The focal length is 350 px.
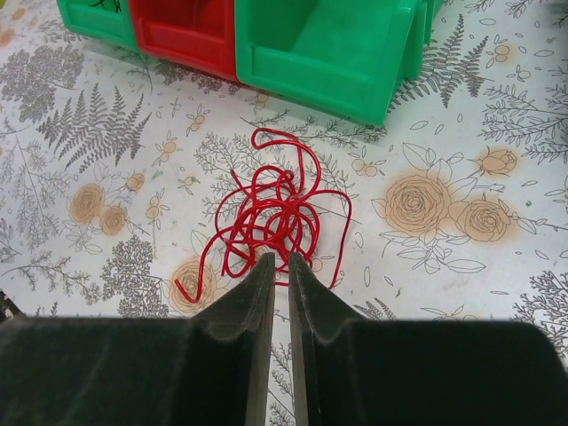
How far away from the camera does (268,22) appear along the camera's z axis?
0.256m

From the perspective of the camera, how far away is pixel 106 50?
0.384 meters

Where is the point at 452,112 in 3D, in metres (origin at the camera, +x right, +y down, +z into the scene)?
(0.115, -0.071, 0.236)

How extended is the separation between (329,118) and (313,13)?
0.338 feet

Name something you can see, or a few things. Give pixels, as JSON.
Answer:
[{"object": "red cable", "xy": [275, 209]}]

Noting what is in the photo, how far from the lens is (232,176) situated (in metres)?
0.280

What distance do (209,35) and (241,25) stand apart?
42 mm

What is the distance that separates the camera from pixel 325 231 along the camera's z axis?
0.795 ft

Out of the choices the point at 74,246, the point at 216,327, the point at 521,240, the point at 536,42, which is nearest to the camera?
the point at 216,327

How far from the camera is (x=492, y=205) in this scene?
0.212 meters

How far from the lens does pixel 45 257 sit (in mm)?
324

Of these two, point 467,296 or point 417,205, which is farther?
point 417,205

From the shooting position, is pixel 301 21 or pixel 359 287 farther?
pixel 301 21

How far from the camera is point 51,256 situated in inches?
12.67

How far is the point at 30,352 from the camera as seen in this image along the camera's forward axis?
0.032 m

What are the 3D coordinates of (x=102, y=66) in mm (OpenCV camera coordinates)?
(-199, -165, 378)

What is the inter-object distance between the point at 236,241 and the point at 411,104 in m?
0.158

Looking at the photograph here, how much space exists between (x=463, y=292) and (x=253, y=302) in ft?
0.531
